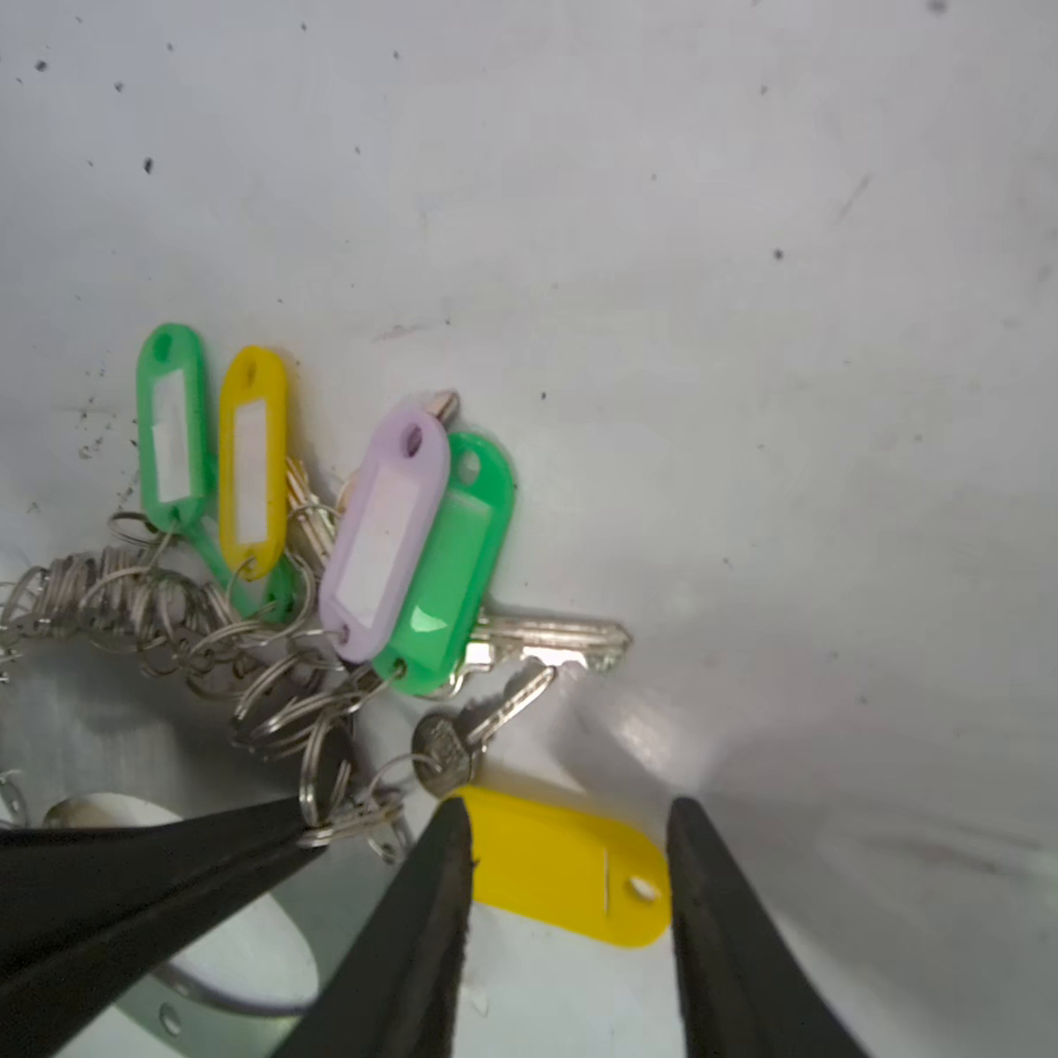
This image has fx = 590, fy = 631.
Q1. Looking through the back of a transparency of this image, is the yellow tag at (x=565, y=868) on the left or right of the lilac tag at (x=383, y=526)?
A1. left

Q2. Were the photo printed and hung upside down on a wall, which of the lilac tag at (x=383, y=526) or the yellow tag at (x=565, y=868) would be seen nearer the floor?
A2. the lilac tag

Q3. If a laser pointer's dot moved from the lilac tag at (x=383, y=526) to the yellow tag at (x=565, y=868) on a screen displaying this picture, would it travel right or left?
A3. right

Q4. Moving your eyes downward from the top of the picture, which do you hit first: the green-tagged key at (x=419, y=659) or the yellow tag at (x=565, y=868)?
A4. the green-tagged key

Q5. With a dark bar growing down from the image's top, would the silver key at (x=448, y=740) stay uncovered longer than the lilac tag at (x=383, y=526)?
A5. yes

